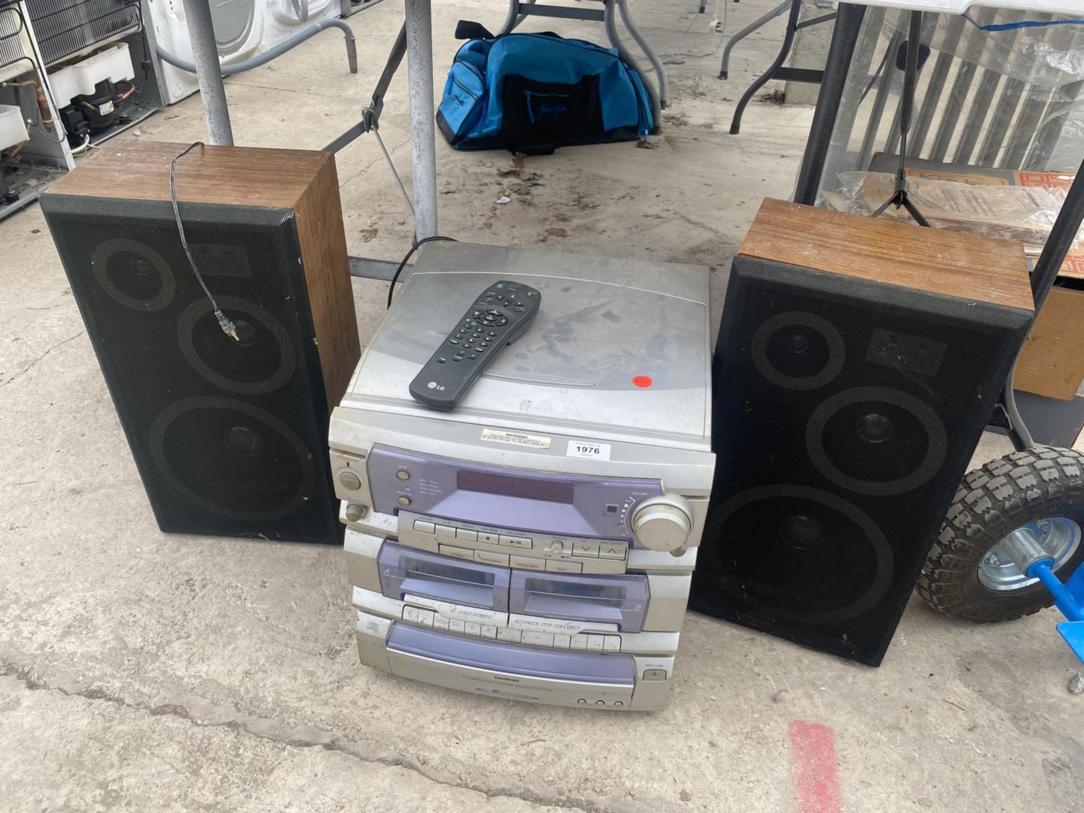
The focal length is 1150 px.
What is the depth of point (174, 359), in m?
1.322
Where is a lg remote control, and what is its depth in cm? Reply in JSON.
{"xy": [475, 342], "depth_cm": 120.0}
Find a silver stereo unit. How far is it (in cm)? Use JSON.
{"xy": [531, 484], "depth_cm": 112.7}
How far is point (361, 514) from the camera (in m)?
1.208
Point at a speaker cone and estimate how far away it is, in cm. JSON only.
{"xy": [802, 554], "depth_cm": 129.8}
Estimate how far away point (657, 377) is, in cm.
119.4
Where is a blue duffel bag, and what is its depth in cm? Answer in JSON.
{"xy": [541, 95], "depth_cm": 256.4}
